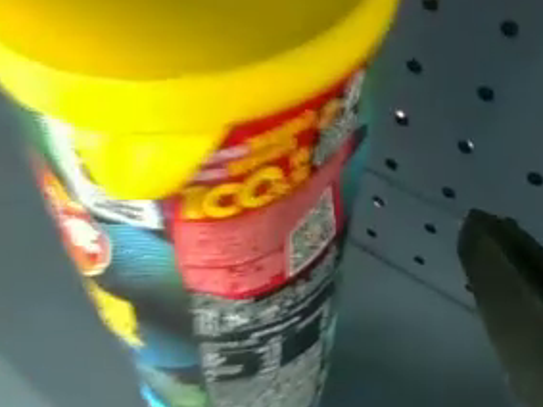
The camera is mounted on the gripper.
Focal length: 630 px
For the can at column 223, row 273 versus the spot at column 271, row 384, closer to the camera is the can at column 223, row 273.
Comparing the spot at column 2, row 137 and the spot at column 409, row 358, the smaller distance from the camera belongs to the spot at column 409, row 358.
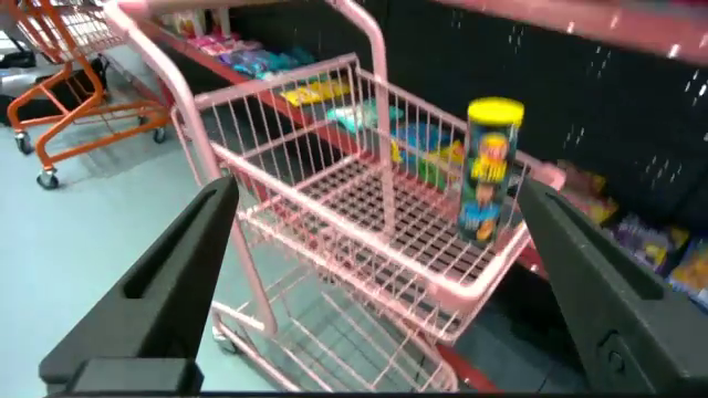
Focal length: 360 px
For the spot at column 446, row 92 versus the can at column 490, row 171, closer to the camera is the can at column 490, row 171.
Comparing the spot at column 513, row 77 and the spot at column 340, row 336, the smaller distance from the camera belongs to the spot at column 513, row 77.
